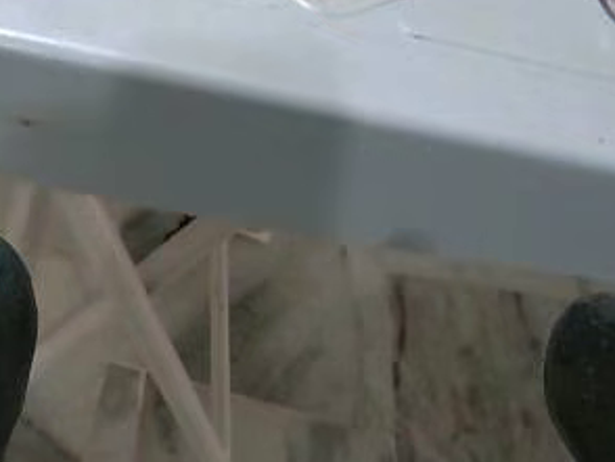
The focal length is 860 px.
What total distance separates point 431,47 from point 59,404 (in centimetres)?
75.8

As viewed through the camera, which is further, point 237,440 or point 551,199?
point 237,440

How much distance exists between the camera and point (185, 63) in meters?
0.194

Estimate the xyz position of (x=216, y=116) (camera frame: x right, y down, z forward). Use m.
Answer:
(-0.021, -0.026, 0.193)

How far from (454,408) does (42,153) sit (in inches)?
36.85

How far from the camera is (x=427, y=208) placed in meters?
0.217

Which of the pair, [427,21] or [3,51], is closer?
[3,51]

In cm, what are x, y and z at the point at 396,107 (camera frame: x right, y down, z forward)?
(2.1, -2.9, 20.8)

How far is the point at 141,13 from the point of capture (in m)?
0.200

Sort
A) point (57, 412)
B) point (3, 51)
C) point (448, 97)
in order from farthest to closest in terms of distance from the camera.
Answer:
1. point (57, 412)
2. point (448, 97)
3. point (3, 51)

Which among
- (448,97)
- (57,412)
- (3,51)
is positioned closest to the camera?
(3,51)

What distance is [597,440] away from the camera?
9.5 cm

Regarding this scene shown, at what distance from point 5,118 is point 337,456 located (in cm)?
83.6

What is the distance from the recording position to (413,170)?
0.208 m

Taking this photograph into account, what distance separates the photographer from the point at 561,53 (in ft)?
0.809

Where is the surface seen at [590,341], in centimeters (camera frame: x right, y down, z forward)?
(3.2, 1.3, 9.8)

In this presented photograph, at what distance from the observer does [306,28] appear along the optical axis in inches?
8.52

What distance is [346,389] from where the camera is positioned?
3.362 ft

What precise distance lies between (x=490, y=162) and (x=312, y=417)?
2.658 feet

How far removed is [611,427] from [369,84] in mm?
132

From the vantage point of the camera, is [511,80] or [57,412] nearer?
[511,80]

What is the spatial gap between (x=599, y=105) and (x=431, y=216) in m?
0.058

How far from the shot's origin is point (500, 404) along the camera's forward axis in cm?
109.6
